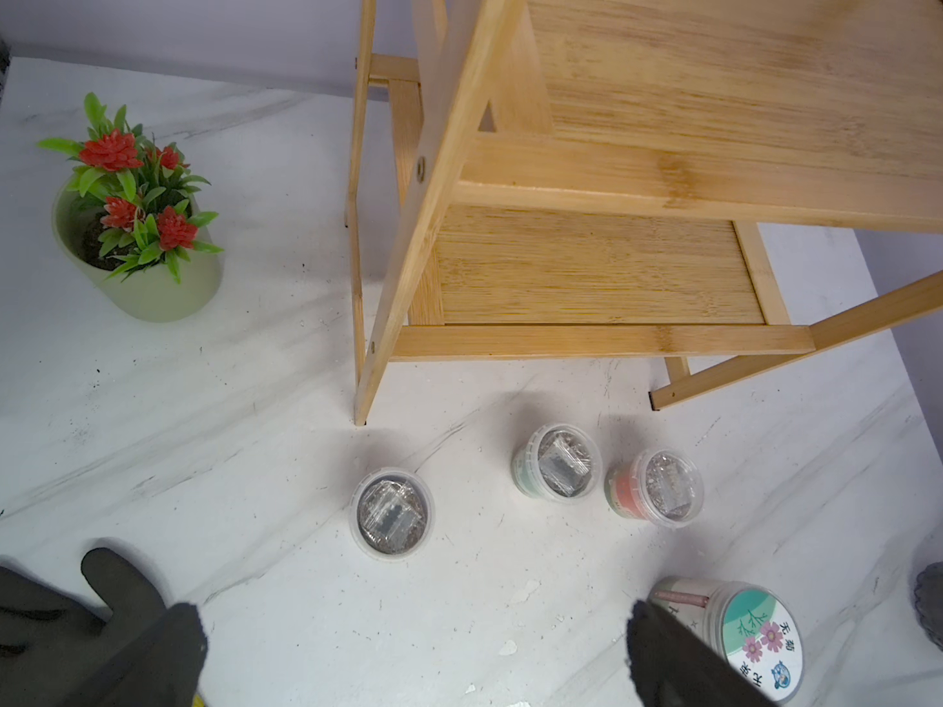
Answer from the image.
Need the left-right offset of the flower-lidded tub seen at <734, 614> wrt the fingertips. Report lengths in cm.
Right 25.8 centimetres
Relative to the gripper's current aim, how far over and up or down is the black glove seen at <28, 644>? Report lengths in cm.
Left 28.0 centimetres and down 20.9 centimetres
Give the along-axis distance from the fingertip plane to the black glove seen at <28, 644>. Report lengths in cm.
About 13.6 centimetres
Is the potted red plant seen at <127, 219> on the left or right of the gripper as seen in the photo?
Left
find the forward offset of the flower-lidded tub seen at <734, 614> from the fingertips along the approach axis
Report lengths in cm.
About 17.5 centimetres
